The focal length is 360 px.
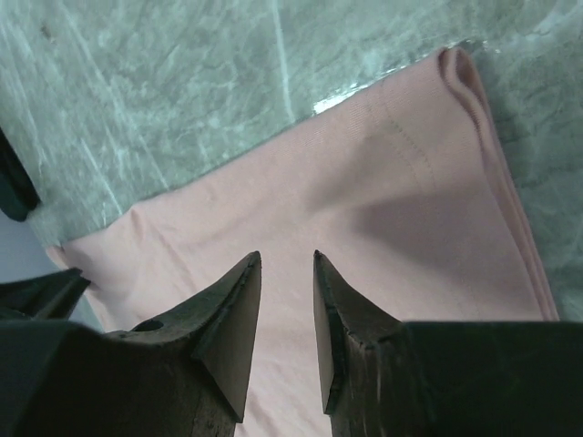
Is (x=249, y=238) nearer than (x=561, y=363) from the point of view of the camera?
No

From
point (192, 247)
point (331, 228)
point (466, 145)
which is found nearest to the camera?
point (466, 145)

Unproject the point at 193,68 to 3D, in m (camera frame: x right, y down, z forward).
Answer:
(-0.056, -0.079, 0.189)

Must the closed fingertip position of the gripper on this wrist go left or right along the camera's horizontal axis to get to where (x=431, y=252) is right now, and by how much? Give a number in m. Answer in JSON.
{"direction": "right", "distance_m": 0.058}

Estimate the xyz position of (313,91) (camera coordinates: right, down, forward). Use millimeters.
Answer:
(6, -52, 147)

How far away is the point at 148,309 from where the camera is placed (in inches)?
15.44

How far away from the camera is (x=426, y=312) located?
154 millimetres

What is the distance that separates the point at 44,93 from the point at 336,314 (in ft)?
1.268

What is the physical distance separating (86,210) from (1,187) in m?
0.261

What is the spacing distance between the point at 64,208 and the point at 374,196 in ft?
1.506

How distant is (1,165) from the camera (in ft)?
1.654

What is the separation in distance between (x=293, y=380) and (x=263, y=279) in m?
0.084

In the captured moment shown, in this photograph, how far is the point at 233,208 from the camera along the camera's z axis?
21.4cm

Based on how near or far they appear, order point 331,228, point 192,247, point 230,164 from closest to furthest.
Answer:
point 331,228 → point 230,164 → point 192,247

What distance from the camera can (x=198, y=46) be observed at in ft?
0.589

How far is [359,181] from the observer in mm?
150

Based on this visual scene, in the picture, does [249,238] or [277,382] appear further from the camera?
[277,382]

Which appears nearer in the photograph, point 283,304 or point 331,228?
point 331,228

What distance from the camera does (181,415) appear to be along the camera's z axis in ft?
0.199

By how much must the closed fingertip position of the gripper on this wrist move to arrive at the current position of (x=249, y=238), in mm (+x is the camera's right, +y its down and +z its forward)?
(-24, -5, 65)

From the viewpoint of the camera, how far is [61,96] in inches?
12.42

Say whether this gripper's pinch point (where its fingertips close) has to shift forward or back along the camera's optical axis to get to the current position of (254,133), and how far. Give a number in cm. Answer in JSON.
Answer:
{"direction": "forward", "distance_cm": 3.0}

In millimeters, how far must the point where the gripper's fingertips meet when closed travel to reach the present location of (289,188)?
43

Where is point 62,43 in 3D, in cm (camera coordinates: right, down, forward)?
(-18.2, -13.4, 27.3)

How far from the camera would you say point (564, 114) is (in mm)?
98

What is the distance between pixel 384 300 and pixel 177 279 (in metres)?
0.202

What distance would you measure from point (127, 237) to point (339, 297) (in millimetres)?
304
